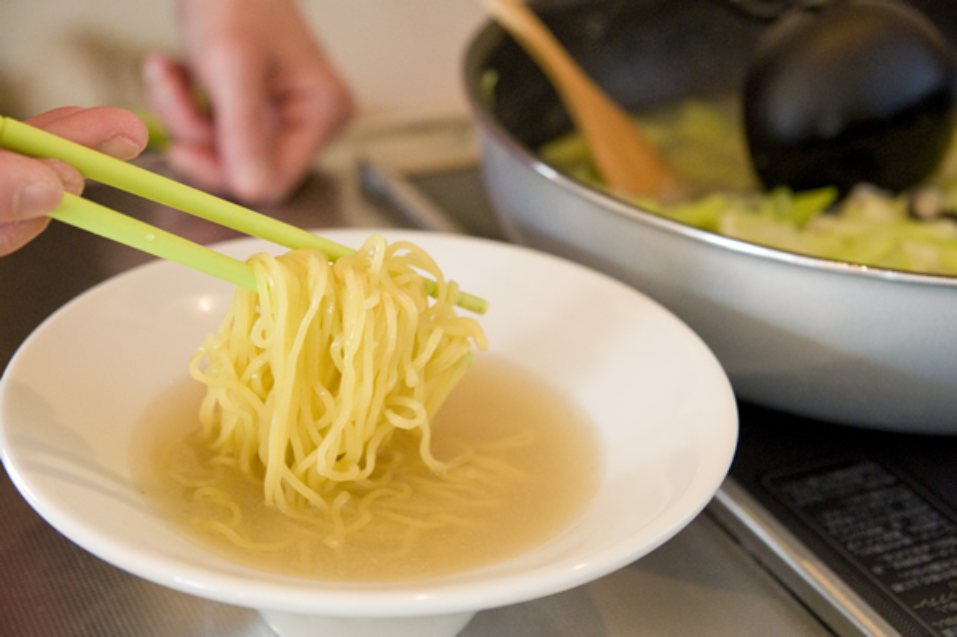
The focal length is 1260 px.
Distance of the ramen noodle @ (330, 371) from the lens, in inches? The camera is 15.9 inches from the ramen noodle @ (330, 371).
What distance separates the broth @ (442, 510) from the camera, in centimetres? Somewhere near 39.3 centimetres.
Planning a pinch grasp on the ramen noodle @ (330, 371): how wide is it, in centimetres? I'd put it at 8.7 centimetres.
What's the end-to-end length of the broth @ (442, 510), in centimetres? I'd say 13.9 centimetres.
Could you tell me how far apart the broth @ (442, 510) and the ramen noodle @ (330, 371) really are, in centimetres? ~5.7 centimetres
